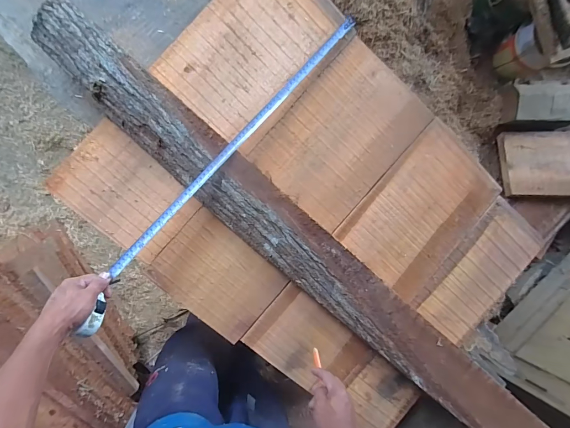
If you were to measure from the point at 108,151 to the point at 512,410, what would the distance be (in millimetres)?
1045

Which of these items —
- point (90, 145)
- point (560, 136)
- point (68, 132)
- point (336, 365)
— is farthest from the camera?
point (560, 136)

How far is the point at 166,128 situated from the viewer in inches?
22.70

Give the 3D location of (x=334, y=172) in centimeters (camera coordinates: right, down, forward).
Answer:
(10.3, -8.6, 68.1)

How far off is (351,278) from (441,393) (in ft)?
1.154

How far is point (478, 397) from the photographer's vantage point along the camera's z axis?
2.425 feet

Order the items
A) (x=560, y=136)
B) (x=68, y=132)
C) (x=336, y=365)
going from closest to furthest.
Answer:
(x=336, y=365) < (x=68, y=132) < (x=560, y=136)

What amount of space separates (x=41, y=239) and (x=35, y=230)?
0.038 meters

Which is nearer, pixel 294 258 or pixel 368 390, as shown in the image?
pixel 294 258

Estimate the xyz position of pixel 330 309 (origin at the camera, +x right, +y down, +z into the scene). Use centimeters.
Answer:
(9.4, 20.4, 67.6)

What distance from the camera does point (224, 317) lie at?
649 millimetres

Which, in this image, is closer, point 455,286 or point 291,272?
point 291,272

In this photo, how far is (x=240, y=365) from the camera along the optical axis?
803 millimetres

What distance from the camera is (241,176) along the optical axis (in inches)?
23.83

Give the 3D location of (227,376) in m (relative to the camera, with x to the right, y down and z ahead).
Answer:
(-0.140, 0.393, 0.749)

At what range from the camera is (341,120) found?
674mm

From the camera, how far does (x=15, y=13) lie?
0.580 metres

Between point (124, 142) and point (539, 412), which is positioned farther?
point (539, 412)

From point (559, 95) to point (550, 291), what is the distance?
2.233ft

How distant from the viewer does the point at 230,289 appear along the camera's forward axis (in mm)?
649

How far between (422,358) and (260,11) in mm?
792

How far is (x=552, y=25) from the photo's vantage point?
1024 mm

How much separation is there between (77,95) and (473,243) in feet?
2.958
